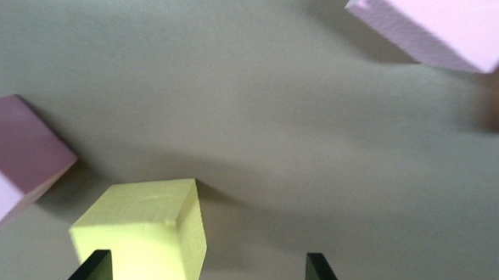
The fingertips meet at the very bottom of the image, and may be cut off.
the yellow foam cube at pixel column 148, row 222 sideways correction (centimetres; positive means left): 4
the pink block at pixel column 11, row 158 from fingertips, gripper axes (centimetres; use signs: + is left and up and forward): (12, 5, 3)
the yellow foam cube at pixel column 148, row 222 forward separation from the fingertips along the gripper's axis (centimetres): 2
